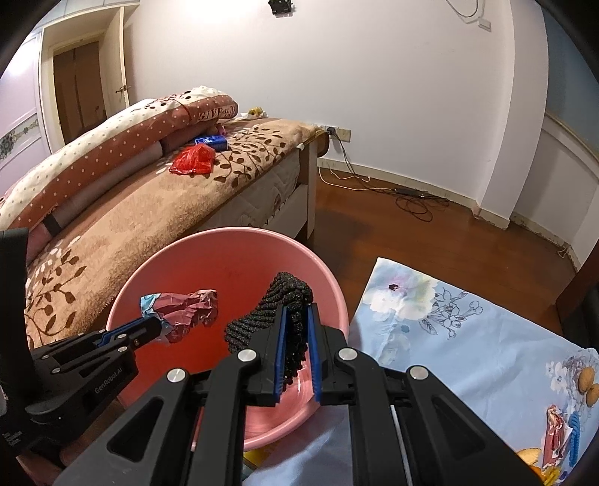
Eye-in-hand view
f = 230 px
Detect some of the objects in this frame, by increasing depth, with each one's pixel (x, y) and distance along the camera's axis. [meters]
pink plastic basin: [240, 263], 0.270 m
red candy wrapper: [199, 159], 0.412 m
blue package: [219, 143], 0.481 m

